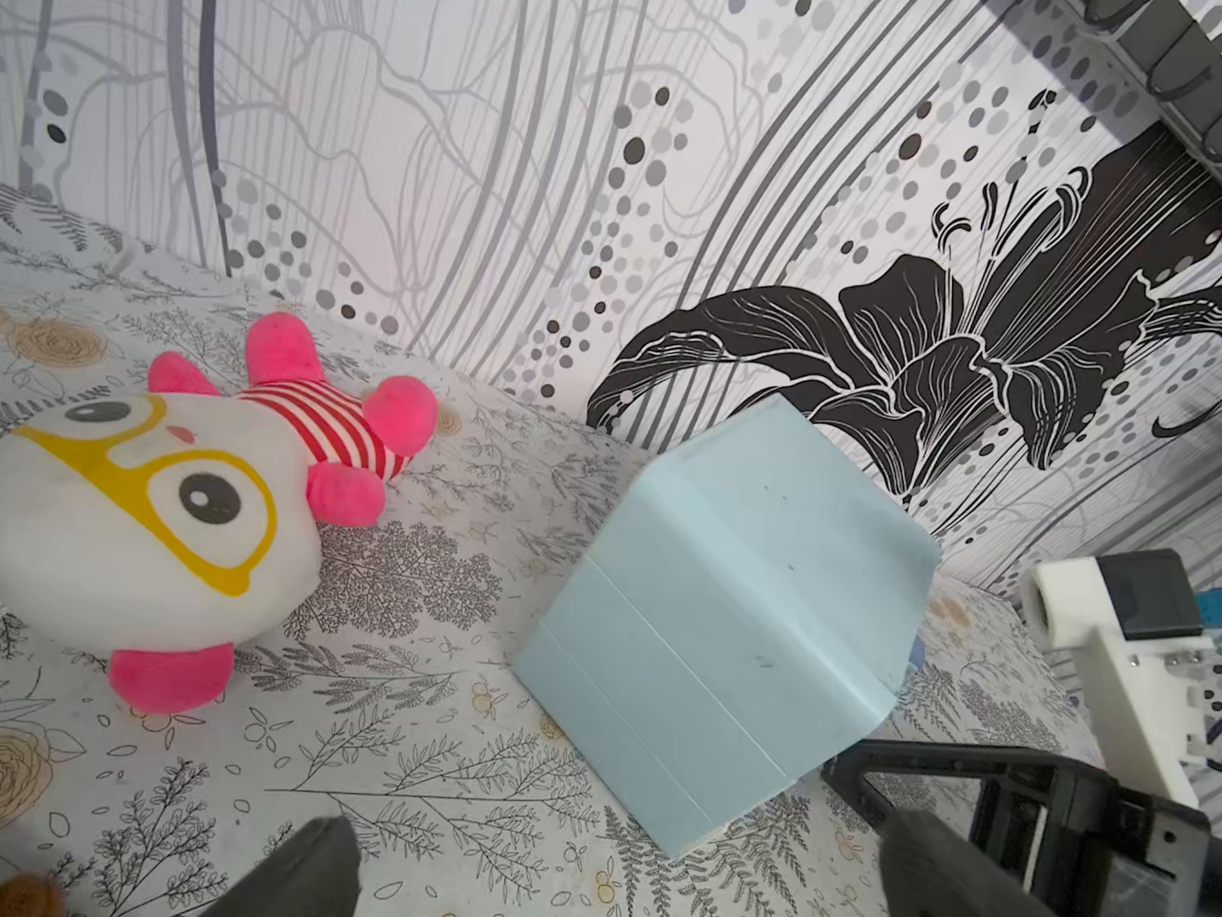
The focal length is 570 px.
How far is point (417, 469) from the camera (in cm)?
40.3
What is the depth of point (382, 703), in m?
0.29
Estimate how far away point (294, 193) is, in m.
0.40
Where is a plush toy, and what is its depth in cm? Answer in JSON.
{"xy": [134, 518], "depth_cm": 21.4}
